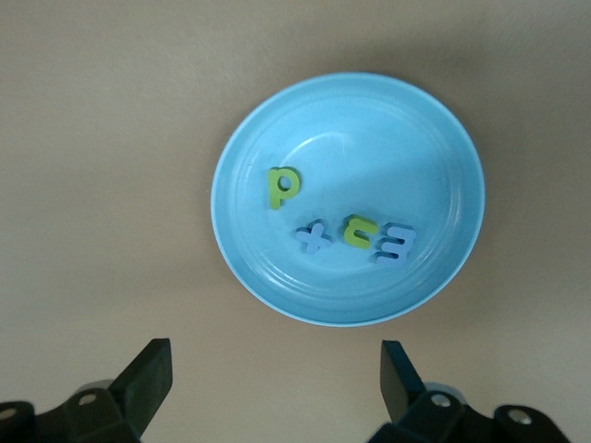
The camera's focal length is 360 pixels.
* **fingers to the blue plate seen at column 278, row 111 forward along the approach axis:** 0.097 metres
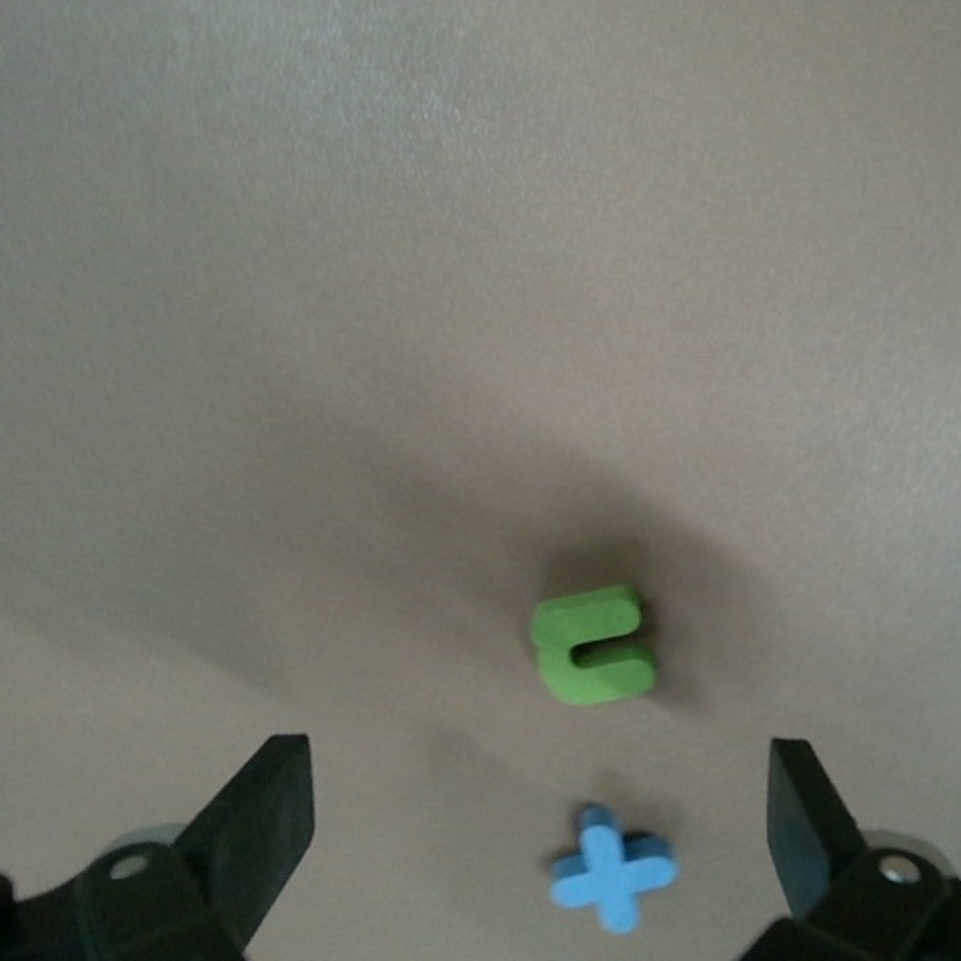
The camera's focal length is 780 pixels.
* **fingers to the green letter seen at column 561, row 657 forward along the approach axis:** 0.007 metres
